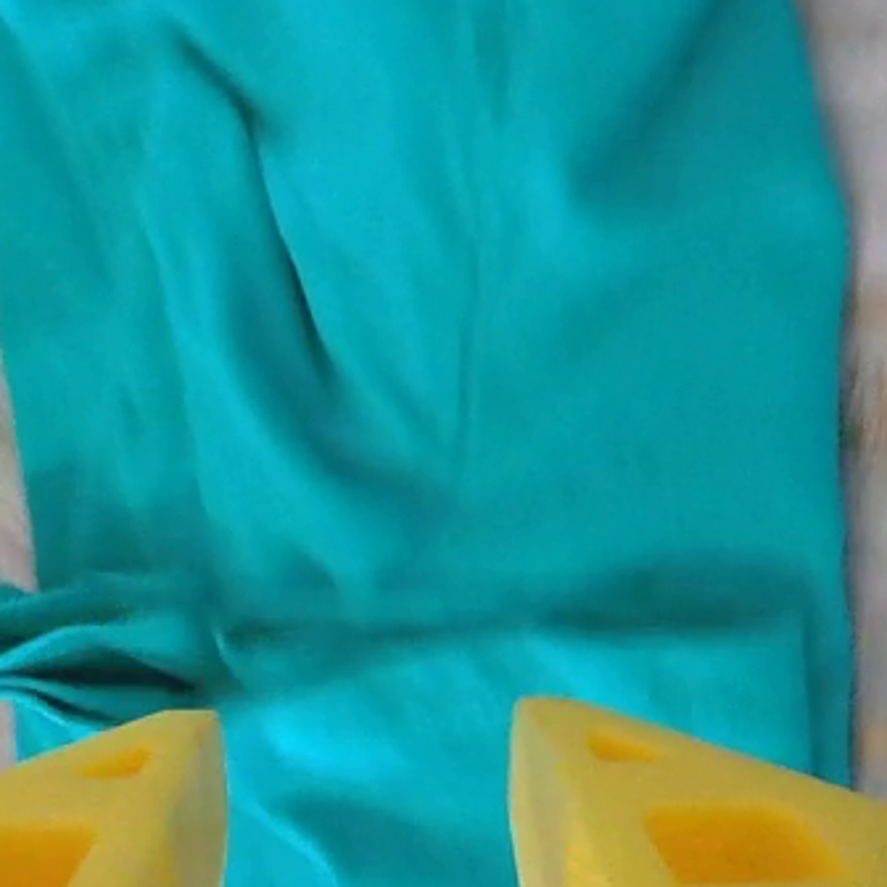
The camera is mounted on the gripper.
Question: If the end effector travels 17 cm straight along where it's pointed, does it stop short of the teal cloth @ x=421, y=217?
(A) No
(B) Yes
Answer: A

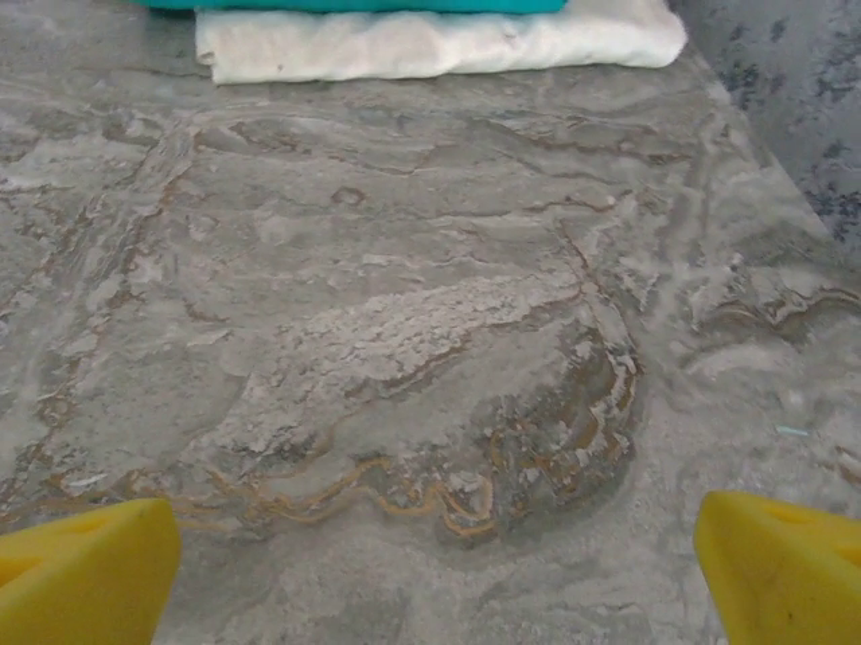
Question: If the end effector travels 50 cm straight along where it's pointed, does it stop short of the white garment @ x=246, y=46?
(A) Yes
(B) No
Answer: B

